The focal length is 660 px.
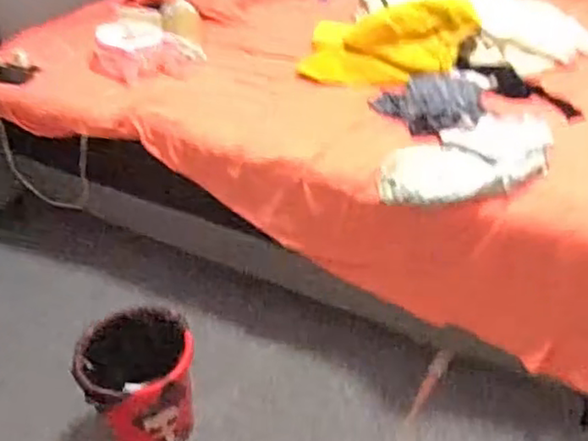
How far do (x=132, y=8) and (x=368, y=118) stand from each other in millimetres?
1073

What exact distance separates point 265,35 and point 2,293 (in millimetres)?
1208

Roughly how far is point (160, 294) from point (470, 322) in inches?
38.76

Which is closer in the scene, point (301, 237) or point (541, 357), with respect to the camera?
point (541, 357)

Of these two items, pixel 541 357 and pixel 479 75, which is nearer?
pixel 541 357

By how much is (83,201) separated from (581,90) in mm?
1484

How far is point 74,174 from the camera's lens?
2048mm

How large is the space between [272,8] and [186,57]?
1.661ft

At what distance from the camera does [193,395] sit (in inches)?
66.84

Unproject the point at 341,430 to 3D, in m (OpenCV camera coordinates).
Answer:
(0.114, 0.505, 1.607)

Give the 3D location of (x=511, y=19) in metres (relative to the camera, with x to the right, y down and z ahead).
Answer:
(0.701, -0.647, 2.156)

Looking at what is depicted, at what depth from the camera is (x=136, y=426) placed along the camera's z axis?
149.9cm

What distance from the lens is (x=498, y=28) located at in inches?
84.70

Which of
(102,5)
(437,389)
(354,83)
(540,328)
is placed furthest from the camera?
(102,5)

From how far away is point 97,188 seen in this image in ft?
6.730

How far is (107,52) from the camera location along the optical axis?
1953 mm

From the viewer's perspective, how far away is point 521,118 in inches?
67.10

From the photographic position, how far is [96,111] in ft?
6.565

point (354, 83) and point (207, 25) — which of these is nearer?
point (354, 83)

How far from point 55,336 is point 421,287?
105.4cm

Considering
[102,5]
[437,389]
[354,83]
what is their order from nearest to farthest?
[437,389] → [354,83] → [102,5]

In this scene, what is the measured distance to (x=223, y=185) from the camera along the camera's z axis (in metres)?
1.741

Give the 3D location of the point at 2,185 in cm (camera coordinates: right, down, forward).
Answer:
(-91.2, -10.9, 206.7)
